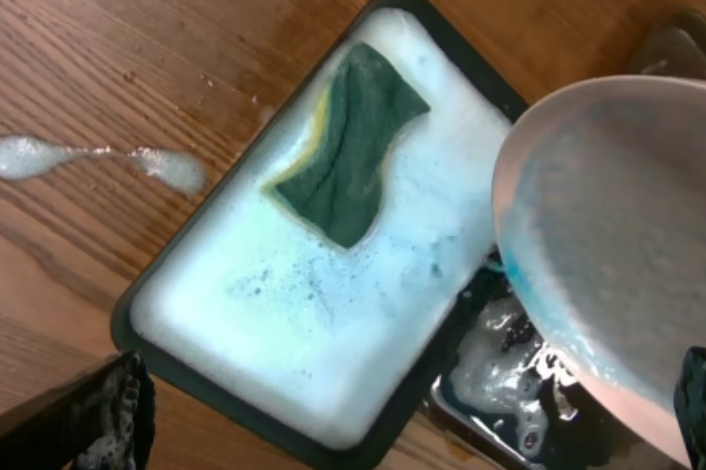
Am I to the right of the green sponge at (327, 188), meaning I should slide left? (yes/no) yes
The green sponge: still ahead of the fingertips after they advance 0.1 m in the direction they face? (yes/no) yes
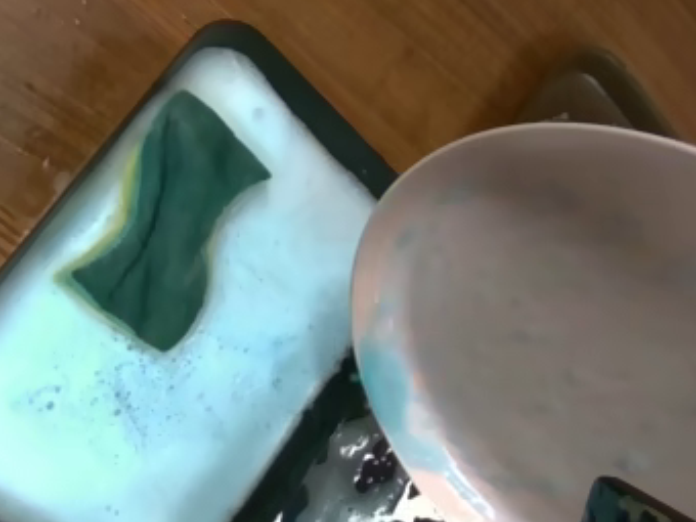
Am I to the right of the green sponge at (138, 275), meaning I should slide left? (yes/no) yes
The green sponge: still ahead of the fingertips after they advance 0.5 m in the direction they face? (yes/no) no
